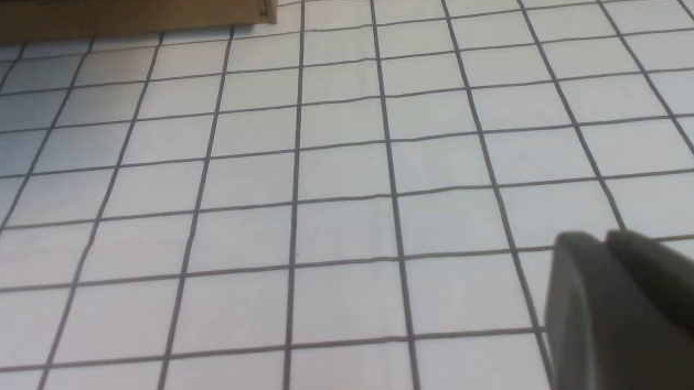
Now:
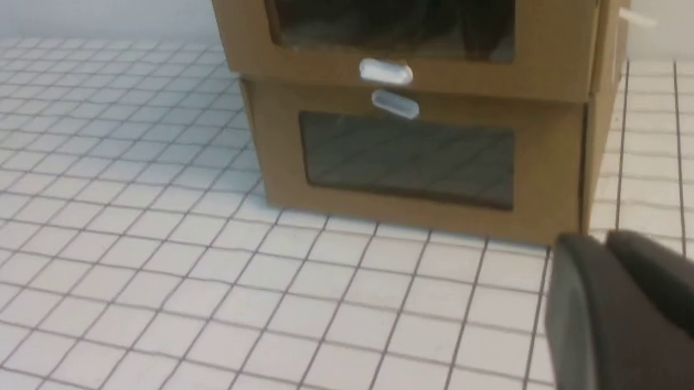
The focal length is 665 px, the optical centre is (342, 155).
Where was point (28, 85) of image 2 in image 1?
out of view
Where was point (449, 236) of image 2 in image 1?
[116, 41]
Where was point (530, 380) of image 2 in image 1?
[212, 158]
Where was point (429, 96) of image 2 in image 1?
out of view
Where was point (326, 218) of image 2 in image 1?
out of view
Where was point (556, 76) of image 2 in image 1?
out of view
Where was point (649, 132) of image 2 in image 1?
out of view
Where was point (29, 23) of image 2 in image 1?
out of view
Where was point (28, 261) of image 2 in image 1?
out of view
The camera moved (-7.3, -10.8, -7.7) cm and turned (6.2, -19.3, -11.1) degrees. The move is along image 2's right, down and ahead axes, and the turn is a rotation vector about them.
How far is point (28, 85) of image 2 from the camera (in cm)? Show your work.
In image 1: out of view, so can't triangulate
Depth by eye ~ 98.4 cm
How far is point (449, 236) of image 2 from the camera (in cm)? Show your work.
In image 1: (116, 41)
Lens distortion: small
With the camera's turn undone = (116, 41) rotated by (-6.2, 19.3, 11.1) degrees = (366, 100)
Shift in y = 100 - 236 = -136 px
Pixels from centre = 100 - 155 = -55 px
Depth = (focal length * move down - pixels from centre * move ahead) / shift = (665 * (-10.8) - (-55) * (-7.7)) / (-136) = (-7182 - 423.5) / (-136) = -7605.5 / (-136) = 55.9 cm
